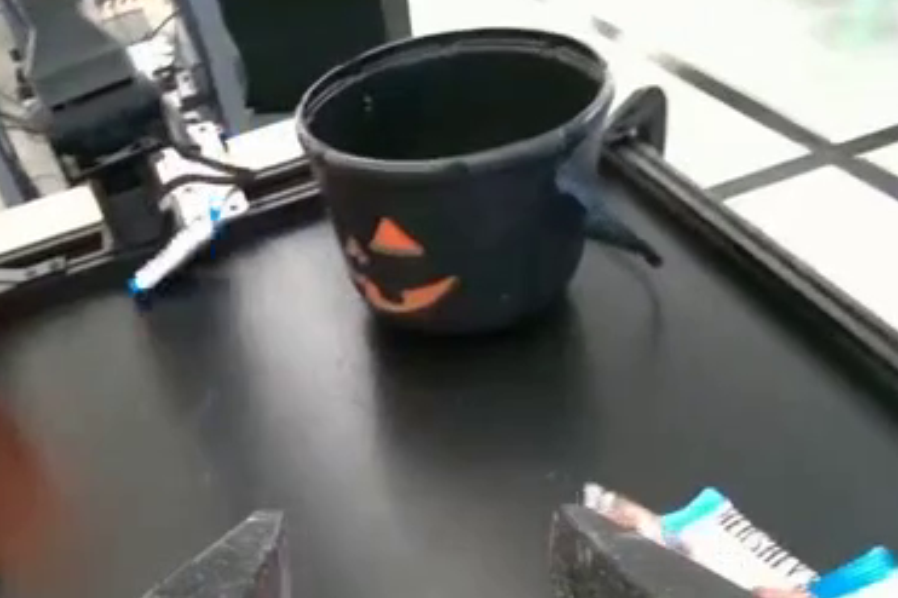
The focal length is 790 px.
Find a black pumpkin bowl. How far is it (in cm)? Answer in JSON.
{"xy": [468, 168], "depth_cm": 38.4}
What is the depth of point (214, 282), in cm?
59.6
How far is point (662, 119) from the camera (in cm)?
62.7
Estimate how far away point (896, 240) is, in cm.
169.6
